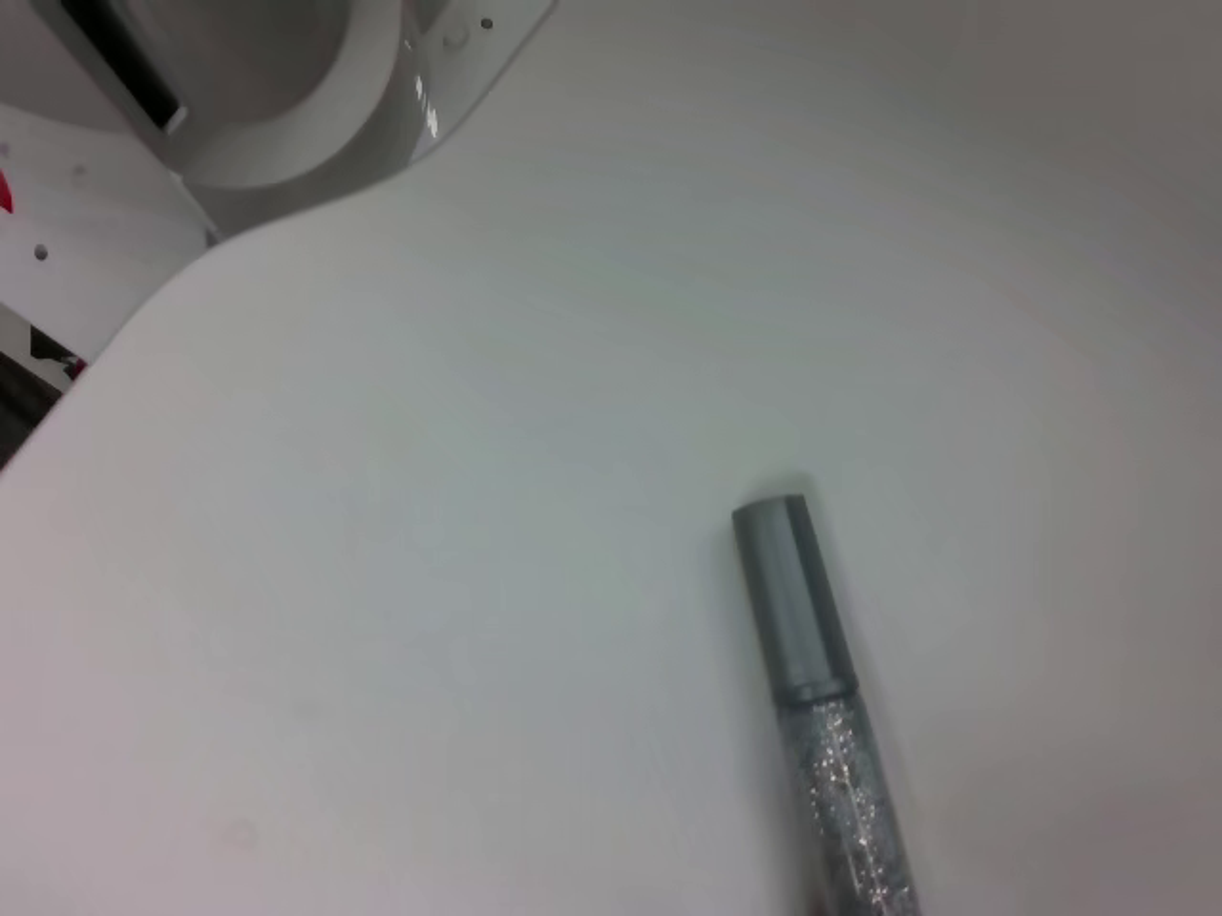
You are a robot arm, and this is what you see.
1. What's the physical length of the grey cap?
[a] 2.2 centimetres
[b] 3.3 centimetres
[b] 3.3 centimetres
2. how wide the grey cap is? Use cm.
1.3 centimetres.
